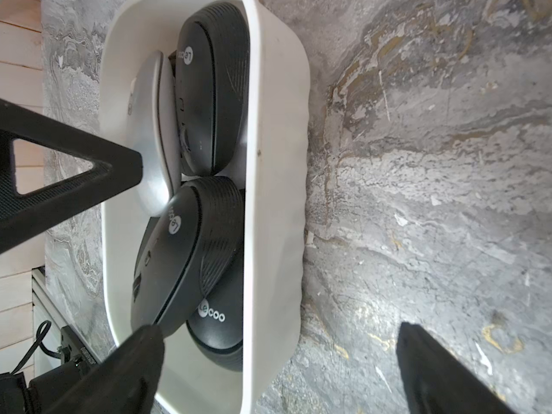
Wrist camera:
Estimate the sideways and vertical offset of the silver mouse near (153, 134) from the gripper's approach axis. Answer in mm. left 79, up 30
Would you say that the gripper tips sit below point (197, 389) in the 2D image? no
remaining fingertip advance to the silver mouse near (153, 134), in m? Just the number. 0.103
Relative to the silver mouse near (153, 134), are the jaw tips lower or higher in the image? lower
